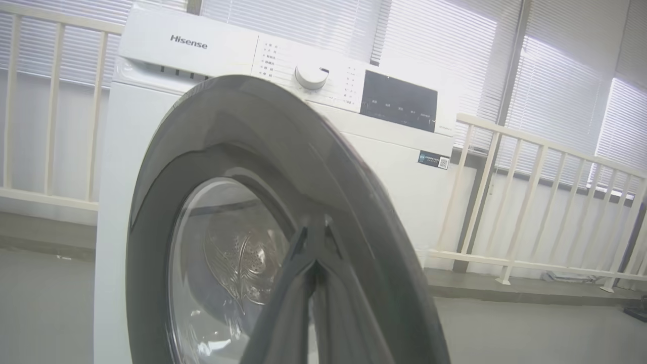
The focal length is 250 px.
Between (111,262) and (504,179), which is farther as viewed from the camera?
(504,179)

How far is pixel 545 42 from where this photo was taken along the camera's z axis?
137.5 centimetres

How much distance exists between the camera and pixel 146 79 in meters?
0.358

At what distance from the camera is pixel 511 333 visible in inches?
42.20

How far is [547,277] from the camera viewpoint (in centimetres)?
149.1

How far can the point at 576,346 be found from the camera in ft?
3.376

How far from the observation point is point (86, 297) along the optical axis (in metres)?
0.829

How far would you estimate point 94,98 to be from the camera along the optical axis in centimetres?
102.6

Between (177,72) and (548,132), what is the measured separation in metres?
1.921

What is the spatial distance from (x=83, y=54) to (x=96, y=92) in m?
0.171

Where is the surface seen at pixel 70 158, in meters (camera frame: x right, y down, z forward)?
(-1.133, -0.078, 1.062)

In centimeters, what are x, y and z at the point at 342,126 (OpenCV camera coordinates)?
(3.3, -8.3, 41.8)

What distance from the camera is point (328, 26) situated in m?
1.200

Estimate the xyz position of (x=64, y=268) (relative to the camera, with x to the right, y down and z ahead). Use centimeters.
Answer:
(-106.7, 38.1, 96.6)

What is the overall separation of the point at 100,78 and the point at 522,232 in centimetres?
226.9

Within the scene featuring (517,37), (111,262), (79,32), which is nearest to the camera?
(111,262)

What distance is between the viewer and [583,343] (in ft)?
3.461

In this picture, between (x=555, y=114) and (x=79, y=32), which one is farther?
(x=555, y=114)

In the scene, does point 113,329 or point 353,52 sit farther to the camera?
point 353,52

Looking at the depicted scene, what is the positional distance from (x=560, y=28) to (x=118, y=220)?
2.202 metres

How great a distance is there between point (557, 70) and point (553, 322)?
1.416 m

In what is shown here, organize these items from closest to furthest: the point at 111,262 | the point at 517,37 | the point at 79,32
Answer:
1. the point at 111,262
2. the point at 79,32
3. the point at 517,37

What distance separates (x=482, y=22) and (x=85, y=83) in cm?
196.9
